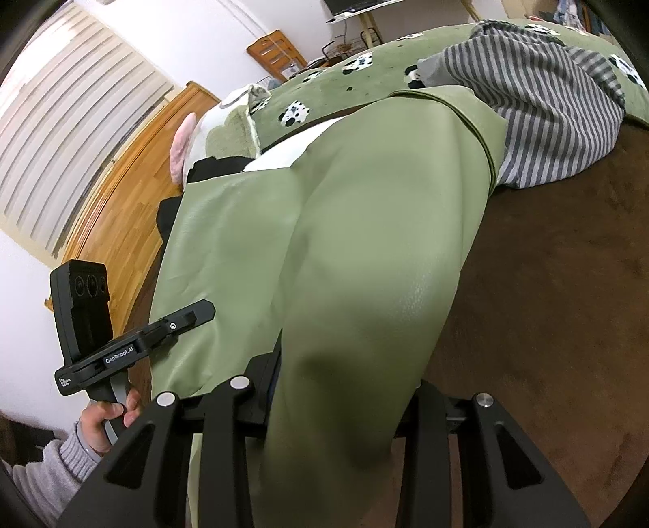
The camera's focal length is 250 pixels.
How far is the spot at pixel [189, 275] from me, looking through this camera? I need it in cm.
19.6 cm

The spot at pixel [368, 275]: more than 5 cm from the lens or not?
Yes

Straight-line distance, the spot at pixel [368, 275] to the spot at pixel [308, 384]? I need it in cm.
3.7 cm

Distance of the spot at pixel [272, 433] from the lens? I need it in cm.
6.8 cm

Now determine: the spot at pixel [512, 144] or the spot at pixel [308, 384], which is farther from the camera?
The spot at pixel [512, 144]

